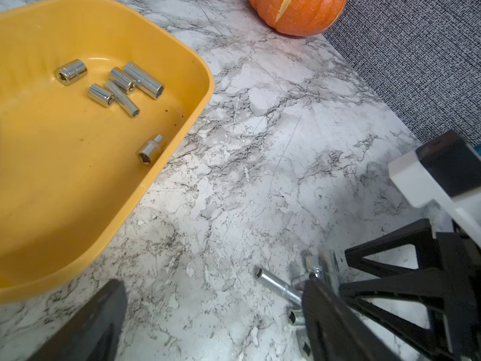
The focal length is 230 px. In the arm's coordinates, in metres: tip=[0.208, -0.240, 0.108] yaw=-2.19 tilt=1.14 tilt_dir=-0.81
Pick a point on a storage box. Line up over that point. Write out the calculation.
Storage box: pixel (15, 269)
Spot straight below the gripper: (158, 309)
Error right in the picture ≈ -0.095 m
Error up in the picture ≈ 0.017 m
Picture right, in the arm's axes = (cos(yaw), sin(yaw)) = (cos(-2.19), sin(-2.19)) = (-0.580, -0.814)
Picture up, in the arm's axes = (-sin(yaw), cos(yaw)) = (0.814, -0.580)
Move = error right × picture right + error up × picture up = -0.095 × (-0.580, -0.814) + 0.017 × (0.814, -0.580) = (0.069, 0.067) m
Goal = tip + move = (0.208, -0.240) + (0.069, 0.067) = (0.277, -0.173) m
Length of the move = √(0.069² + 0.067²) = 0.096 m
Already lined up (within 0.02 m)? 0.096 ≥ 0.02, so no
